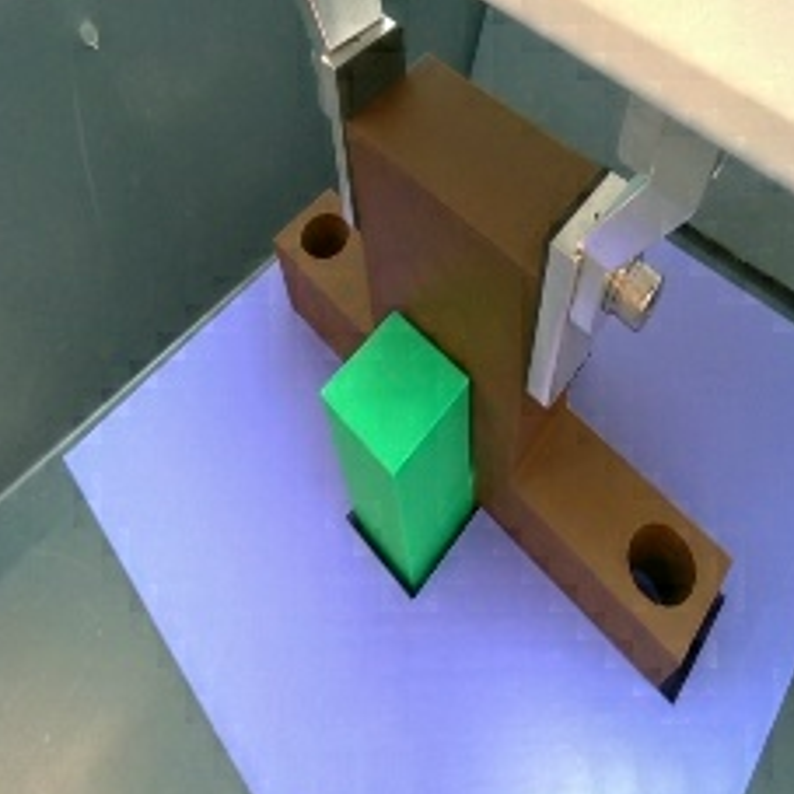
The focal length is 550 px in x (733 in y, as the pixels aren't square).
Exceeds 20 mm in width: the green block?
Yep
